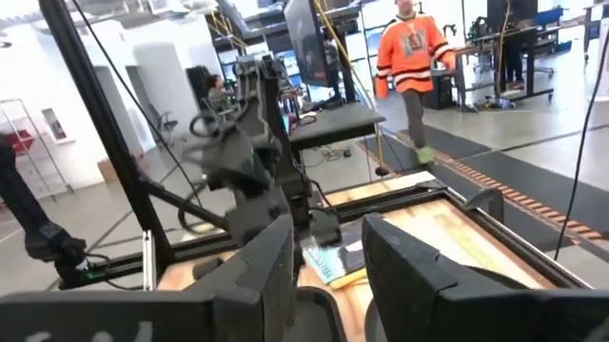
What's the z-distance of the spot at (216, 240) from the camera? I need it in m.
The camera is 0.814 meters from the spot at (216, 240).

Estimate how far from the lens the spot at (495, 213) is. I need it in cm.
Estimated at 69.3 centimeters.

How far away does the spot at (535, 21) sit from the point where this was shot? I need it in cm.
Around 377.7 centimeters.

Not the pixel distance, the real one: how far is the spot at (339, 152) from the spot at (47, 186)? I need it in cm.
It's about 453.0 centimeters.

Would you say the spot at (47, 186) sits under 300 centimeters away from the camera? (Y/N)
N

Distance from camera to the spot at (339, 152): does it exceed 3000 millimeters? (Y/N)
Y

